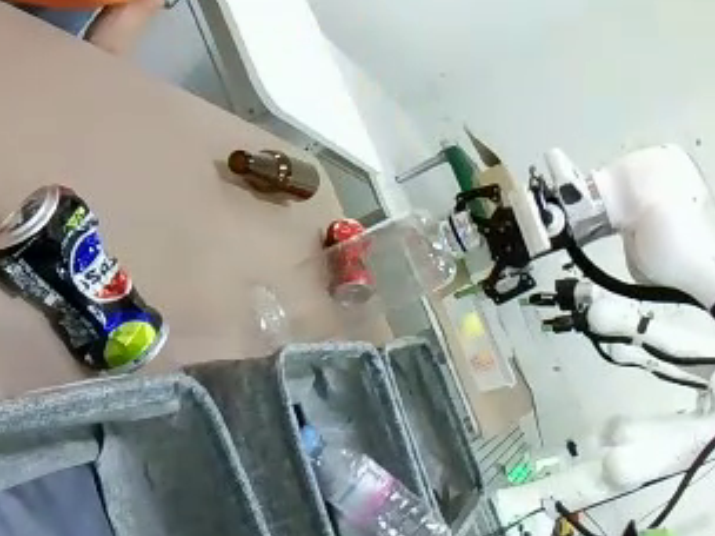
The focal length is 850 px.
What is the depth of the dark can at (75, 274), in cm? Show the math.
True size ≈ 12.9 cm
Endpoints: (14, 212), (153, 355)
Size in pixels = sqrt((153 - 14)^2 + (355 - 212)^2) = 199 px
Distance = focal length * true size / size in pixels = 850 * 12.9 / 199 = 55.1 cm
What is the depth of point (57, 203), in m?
0.505
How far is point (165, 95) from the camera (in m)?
0.870
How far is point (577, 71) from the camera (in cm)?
353.7
